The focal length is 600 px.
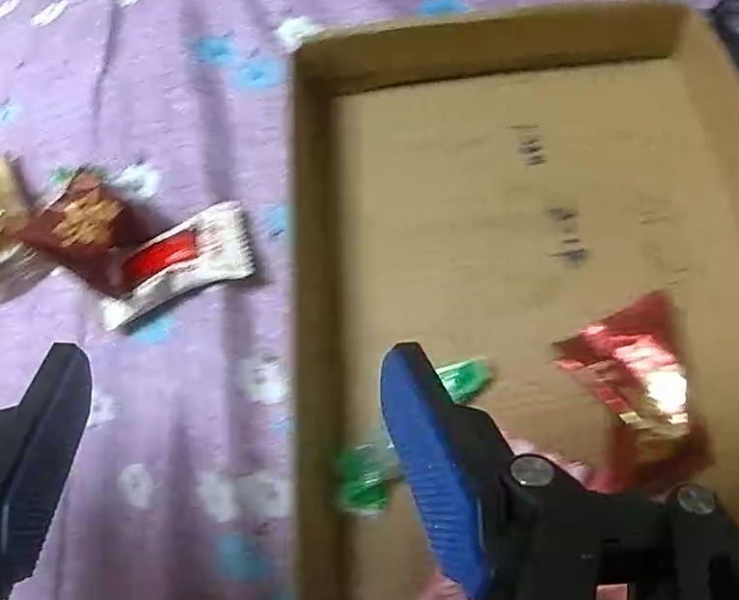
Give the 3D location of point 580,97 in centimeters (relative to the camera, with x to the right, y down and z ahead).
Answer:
(10.7, -9.3, 26.7)

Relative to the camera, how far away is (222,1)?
0.314 metres

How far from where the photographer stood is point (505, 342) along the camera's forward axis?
0.233 meters

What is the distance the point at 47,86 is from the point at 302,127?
189mm

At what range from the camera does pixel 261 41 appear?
0.302 metres

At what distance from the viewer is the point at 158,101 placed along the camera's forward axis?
29.4 cm

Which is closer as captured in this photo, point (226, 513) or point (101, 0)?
point (226, 513)

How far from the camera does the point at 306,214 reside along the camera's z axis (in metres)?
0.237

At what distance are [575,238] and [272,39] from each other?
0.193 meters

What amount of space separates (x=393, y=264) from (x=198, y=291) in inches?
3.42

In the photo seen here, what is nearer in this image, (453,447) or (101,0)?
(453,447)

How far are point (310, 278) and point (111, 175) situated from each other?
13.5cm

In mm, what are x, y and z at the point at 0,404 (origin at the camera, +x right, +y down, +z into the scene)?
(-174, 58, 245)

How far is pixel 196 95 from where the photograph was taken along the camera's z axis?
0.954 feet

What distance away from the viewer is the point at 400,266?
0.249 meters

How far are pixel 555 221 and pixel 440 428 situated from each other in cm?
17.3

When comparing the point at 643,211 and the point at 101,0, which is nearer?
the point at 643,211

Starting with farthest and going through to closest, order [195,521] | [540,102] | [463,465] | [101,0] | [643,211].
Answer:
[101,0] > [540,102] > [643,211] > [195,521] > [463,465]

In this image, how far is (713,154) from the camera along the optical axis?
0.251 meters

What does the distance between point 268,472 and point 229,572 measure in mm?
45

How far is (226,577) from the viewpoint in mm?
213

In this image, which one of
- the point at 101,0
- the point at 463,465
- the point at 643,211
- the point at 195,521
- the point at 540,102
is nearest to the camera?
the point at 463,465

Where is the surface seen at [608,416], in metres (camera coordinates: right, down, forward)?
(0.095, 0.048, 0.218)
